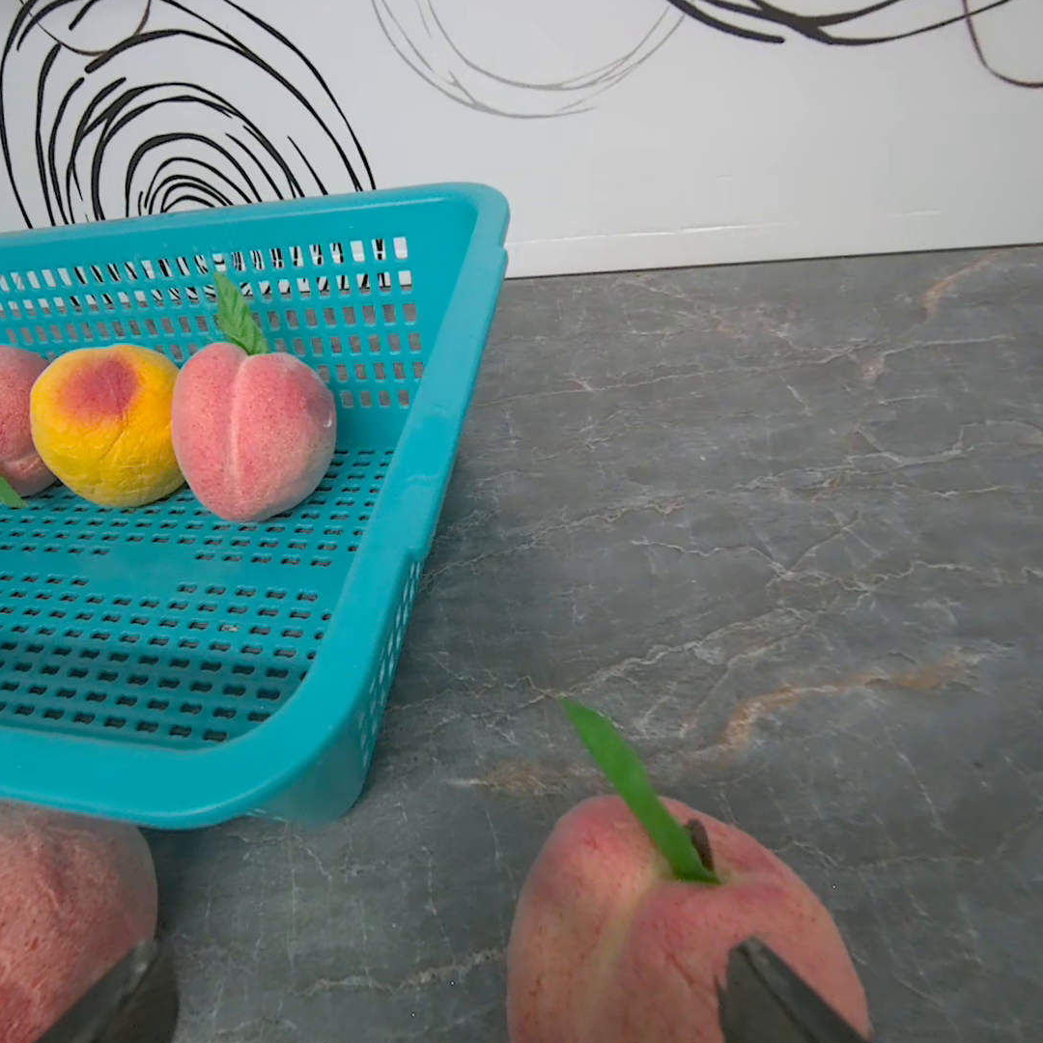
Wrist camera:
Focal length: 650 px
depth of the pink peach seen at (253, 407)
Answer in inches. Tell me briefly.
The pink peach seen at (253, 407) sits 10.8 in from the camera.

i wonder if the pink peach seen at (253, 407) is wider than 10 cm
No

